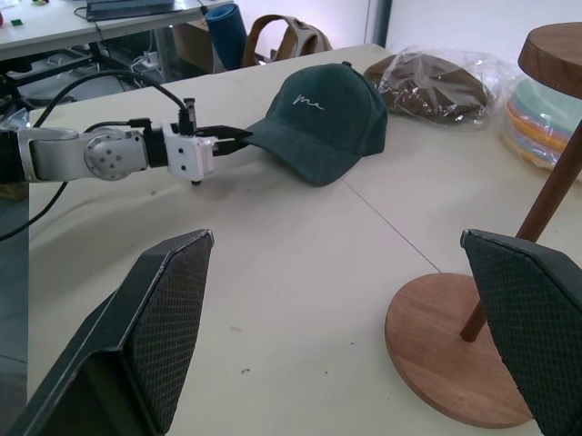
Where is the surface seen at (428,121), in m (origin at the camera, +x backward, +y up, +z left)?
(-0.638, 0.173, -0.257)

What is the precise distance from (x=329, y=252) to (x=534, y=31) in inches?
11.16

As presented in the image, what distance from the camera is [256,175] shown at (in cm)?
52.2

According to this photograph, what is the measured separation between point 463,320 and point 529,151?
0.319m

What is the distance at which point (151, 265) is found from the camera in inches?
2.89

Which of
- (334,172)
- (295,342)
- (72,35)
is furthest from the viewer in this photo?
(72,35)

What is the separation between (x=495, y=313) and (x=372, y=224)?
1.210 feet

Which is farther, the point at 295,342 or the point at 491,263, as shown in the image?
the point at 295,342

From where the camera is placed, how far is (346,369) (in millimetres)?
312

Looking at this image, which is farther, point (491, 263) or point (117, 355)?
point (491, 263)

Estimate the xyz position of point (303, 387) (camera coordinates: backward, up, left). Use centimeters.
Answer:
(-29.9, -14.3, -1.5)

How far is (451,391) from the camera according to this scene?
0.945ft

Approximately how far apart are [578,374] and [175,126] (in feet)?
1.383

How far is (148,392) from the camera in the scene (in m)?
0.062

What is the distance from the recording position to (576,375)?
2.47 inches

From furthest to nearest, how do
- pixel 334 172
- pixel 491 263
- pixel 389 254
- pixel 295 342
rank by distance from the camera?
pixel 334 172, pixel 389 254, pixel 295 342, pixel 491 263

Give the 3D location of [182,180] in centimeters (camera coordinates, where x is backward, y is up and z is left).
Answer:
(-50.6, 5.3, 14.6)

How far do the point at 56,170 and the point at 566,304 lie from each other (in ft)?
1.410

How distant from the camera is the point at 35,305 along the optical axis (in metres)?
0.357

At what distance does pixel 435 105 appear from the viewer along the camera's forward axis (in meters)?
0.610

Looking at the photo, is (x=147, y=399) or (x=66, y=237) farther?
(x=66, y=237)

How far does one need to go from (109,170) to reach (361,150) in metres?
0.350

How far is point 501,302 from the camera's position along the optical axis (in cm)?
8.5
